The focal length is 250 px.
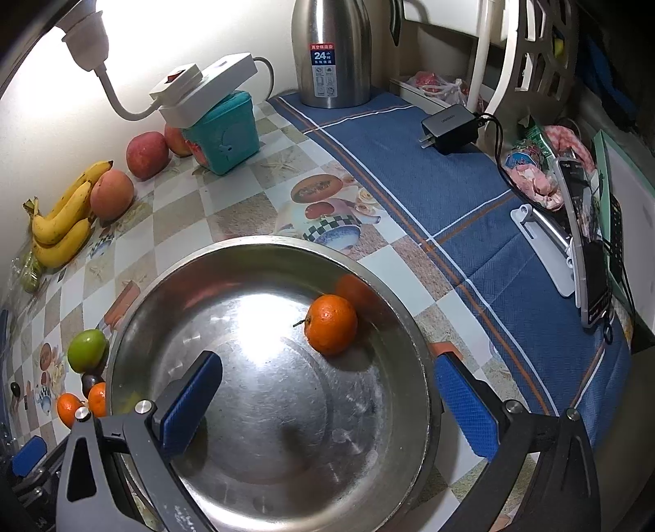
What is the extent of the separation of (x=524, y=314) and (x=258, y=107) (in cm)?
49.1

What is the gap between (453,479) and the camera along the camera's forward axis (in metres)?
0.12

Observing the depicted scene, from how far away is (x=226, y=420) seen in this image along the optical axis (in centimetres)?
14.9

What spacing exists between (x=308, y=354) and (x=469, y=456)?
0.465 feet

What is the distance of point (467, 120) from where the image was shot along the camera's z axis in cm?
22.2

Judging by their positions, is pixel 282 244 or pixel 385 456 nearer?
pixel 385 456

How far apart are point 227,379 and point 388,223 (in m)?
0.18

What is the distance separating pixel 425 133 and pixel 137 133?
0.46 meters

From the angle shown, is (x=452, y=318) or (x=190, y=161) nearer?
(x=452, y=318)

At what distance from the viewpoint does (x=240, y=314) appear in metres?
0.18

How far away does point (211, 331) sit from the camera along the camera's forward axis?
18.0 cm

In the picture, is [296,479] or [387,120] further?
[387,120]

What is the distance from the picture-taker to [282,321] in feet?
0.59

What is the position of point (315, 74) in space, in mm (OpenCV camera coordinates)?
(-16, -317, 287)

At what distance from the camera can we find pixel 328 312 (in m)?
0.15

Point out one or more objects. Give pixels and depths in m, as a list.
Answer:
- blue woven cloth [430,172]: 0.248 m
- steel bowl [262,471]: 0.131 m

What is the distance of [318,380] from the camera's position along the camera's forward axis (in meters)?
0.16

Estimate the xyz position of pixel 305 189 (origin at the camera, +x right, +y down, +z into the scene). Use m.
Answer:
(-0.021, -0.093, 0.241)
